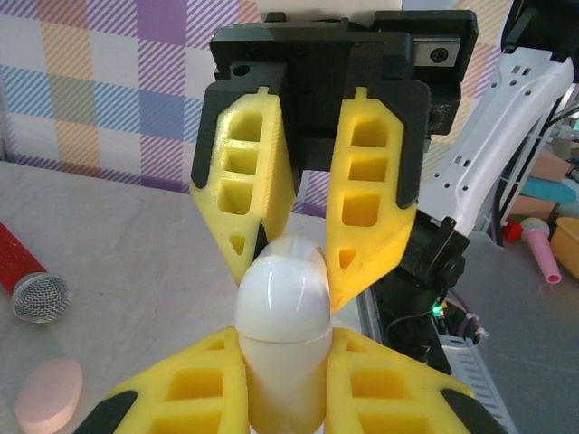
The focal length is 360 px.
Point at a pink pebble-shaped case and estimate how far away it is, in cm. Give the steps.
Location: (47, 401)
Edges: (23, 386), (75, 408)
Apparent size = √((75 - 23)² + (408 - 386)²) = 56 px
Actual size ≈ 4.5 cm
Distance from the camera = focal length × actual size / apparent size = 360 × 4.5 / 56 = 28.9 cm
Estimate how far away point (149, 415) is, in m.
0.055
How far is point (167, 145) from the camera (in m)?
0.721
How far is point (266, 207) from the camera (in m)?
0.110
